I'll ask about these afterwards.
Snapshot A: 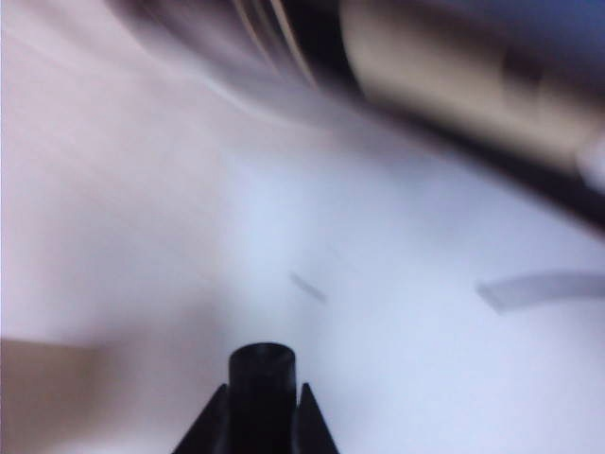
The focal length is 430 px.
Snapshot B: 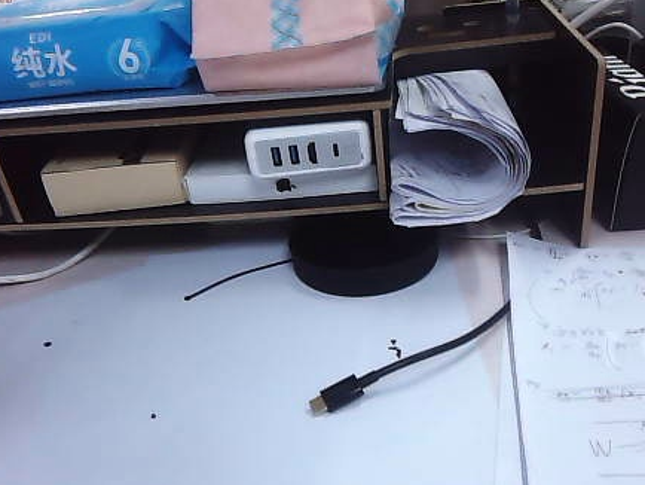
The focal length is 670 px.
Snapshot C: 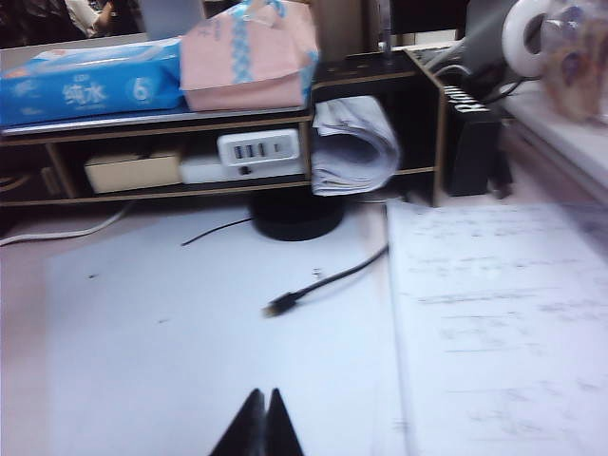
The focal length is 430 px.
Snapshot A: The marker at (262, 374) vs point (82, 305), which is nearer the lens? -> the marker at (262, 374)
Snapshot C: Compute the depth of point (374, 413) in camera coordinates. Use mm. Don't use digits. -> two hundred fifty-three millimetres
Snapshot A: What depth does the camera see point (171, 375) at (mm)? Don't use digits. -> two hundred twenty-four millimetres
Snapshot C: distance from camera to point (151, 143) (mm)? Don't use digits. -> four hundred fifty-nine millimetres
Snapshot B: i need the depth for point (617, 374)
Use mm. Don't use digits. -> three hundred twenty-six millimetres
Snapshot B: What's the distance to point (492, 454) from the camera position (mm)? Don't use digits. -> two hundred ninety-three millimetres
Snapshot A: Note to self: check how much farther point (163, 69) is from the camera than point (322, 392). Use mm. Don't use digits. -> thirty-nine millimetres
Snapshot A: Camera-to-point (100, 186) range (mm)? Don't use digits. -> two hundred forty-six millimetres
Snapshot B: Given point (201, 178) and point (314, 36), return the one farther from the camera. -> point (201, 178)
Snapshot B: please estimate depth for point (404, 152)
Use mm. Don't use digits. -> four hundred twenty-six millimetres
